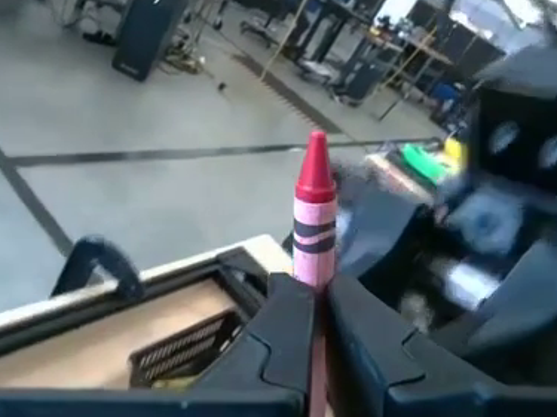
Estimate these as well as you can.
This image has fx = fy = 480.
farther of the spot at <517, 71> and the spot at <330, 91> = spot at <330, 91>
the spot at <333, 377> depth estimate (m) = 0.09
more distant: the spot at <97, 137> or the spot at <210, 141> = spot at <210, 141>
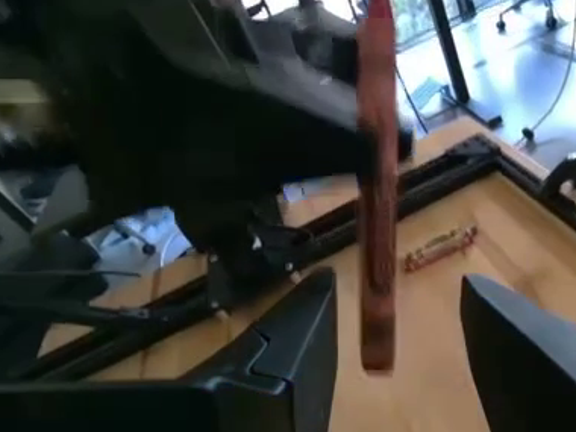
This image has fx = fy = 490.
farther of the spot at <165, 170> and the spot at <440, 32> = spot at <440, 32>
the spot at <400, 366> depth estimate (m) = 0.47
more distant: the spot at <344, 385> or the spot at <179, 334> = spot at <179, 334>
